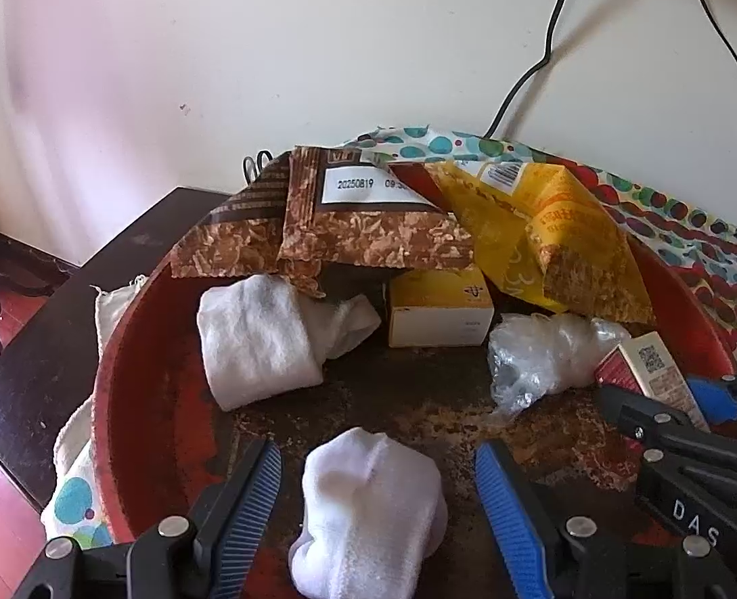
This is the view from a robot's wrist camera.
### Give me the depth of point (375, 359).
0.208 meters.

### How far from the camera would you say point (286, 253) is?
0.145 meters.

### Range to point (726, 395)?
0.125 meters.

### Which is the closer of the two, point (671, 68) or point (481, 450)?
Point (481, 450).

### Say the depth of point (194, 13).
0.429 meters.

